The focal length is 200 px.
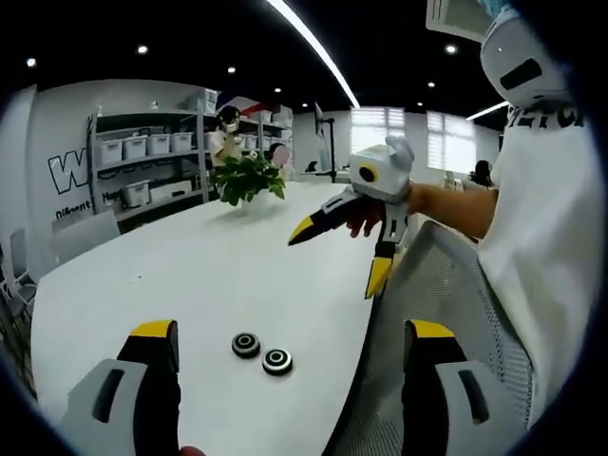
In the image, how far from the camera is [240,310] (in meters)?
0.363

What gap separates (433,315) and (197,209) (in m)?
1.321

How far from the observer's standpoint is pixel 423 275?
0.279 m

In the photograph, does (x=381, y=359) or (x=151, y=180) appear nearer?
(x=381, y=359)

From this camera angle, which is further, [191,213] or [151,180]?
[151,180]

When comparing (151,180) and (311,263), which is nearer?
(311,263)

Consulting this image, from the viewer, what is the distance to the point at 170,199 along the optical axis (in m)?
2.037

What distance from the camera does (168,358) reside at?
0.204ft

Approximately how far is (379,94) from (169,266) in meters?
5.584

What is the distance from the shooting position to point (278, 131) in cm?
440.5

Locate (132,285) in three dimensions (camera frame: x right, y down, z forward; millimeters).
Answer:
(-466, 149, 400)

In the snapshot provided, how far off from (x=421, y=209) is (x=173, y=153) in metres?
2.456

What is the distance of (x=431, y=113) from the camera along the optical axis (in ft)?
13.411

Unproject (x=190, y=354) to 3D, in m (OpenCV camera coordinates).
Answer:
(-0.179, 0.201, 0.247)

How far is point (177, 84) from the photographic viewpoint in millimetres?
2087

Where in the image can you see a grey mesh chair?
(428, 284)

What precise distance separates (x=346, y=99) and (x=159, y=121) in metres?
4.963

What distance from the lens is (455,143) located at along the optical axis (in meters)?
4.055
